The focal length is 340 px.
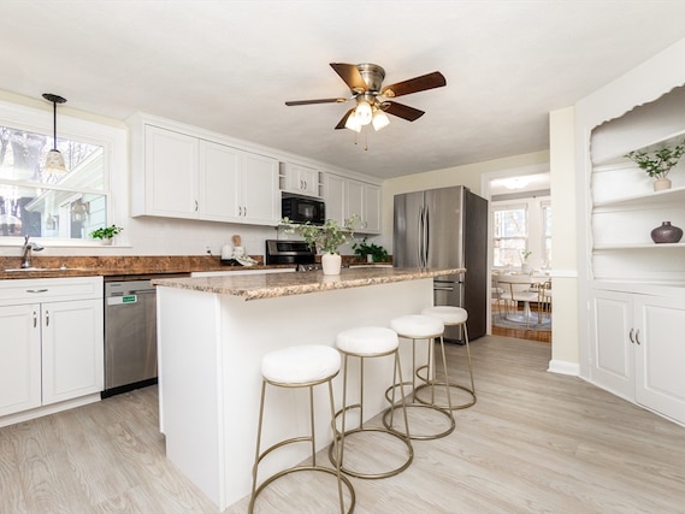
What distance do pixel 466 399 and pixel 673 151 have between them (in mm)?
2471

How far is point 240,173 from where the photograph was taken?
3.86 metres

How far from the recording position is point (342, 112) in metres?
3.11

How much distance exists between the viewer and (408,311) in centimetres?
271

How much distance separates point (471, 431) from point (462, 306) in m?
2.26

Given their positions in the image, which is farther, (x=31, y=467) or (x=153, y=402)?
(x=153, y=402)

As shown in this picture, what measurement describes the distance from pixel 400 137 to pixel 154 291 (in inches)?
114

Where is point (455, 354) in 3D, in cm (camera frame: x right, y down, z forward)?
(126, 108, 377)

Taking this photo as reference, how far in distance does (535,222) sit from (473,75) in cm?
586

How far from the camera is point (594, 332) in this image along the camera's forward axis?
2.85 metres

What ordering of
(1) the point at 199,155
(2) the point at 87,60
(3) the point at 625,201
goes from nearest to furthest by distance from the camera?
(2) the point at 87,60, (3) the point at 625,201, (1) the point at 199,155

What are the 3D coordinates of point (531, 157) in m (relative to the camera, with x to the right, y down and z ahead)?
(2.42, -1.28, 4.34)

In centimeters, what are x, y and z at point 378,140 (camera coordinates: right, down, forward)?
(41, -132, 386)

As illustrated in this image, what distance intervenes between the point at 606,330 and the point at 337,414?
90.1 inches

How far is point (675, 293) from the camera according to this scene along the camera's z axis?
2.19 m

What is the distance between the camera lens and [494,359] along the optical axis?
142 inches

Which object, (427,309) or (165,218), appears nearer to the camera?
(427,309)

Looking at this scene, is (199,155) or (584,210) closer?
(584,210)

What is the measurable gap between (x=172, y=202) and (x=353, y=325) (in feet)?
7.41

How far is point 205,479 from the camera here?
62.6 inches

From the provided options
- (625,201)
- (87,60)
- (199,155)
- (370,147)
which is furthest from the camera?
(370,147)

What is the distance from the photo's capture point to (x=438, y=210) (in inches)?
171

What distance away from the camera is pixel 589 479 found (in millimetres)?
1641
